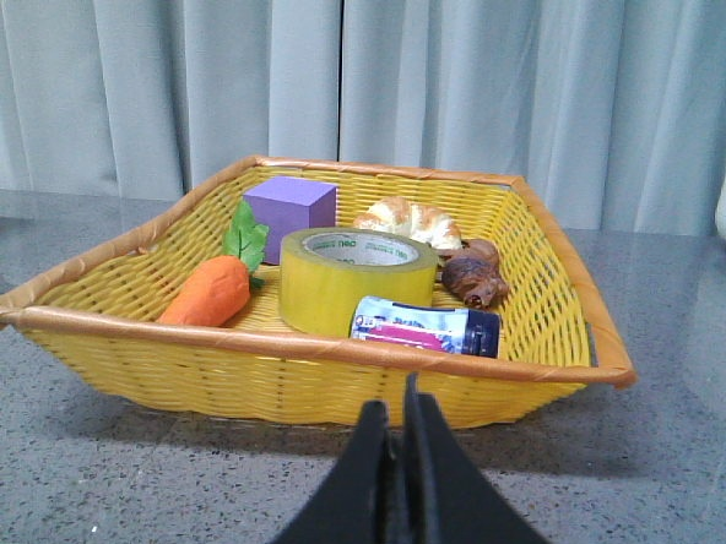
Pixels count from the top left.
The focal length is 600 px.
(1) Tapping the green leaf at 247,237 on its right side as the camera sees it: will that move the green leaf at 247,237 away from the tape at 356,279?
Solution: yes
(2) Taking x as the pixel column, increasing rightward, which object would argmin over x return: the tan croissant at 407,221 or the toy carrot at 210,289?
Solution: the toy carrot
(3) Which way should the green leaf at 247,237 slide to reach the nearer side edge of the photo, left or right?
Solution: left
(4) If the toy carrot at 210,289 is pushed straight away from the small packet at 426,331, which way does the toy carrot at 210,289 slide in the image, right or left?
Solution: left
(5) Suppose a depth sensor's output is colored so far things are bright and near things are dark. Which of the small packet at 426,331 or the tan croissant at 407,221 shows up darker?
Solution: the small packet
